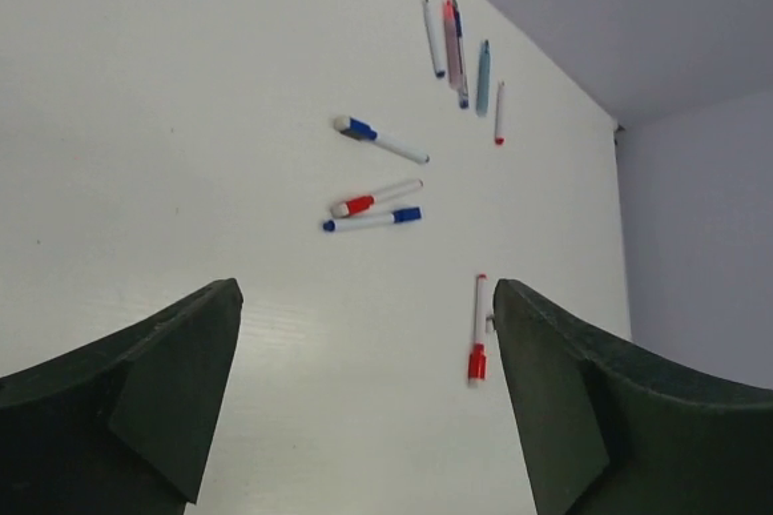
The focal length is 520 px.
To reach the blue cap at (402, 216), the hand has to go right.
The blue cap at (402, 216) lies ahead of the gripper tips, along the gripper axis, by 21.3 centimetres.
